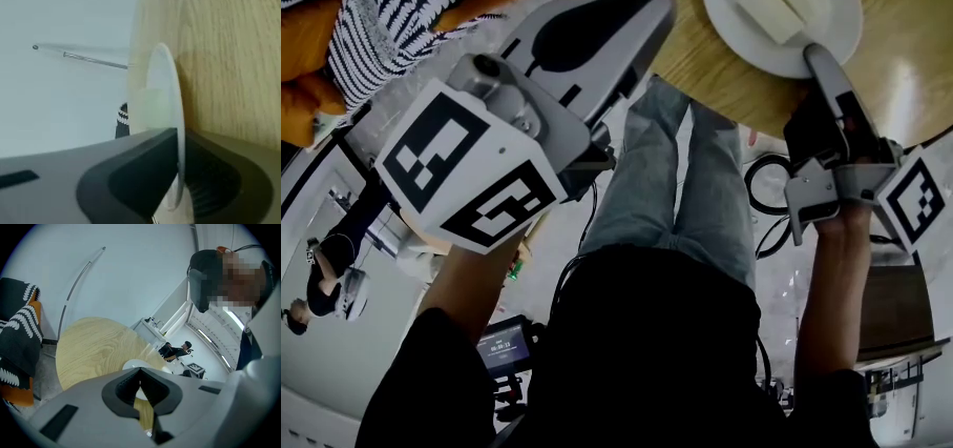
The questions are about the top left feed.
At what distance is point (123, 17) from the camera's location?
66.1cm

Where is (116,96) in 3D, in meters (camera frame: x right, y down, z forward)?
(-0.141, -0.088, 0.962)

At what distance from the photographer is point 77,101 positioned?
0.941 meters

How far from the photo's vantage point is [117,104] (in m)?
1.005

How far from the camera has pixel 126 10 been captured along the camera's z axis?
0.640 meters

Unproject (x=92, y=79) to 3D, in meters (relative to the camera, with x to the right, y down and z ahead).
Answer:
(-0.262, -0.163, 0.865)

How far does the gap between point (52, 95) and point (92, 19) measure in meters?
0.476

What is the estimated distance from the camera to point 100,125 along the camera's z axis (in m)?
1.079

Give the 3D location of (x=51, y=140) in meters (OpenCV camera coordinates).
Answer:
(-0.588, 0.210, 1.090)

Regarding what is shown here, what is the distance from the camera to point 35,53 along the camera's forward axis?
0.725m

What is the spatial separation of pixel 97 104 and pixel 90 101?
47 mm

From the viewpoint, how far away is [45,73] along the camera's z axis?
2.621 feet

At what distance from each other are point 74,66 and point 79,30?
0.189 metres

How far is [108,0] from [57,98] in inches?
23.51

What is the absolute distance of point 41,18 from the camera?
0.615 meters

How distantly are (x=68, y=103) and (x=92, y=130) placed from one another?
24.6 centimetres

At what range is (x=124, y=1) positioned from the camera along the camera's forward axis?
609mm
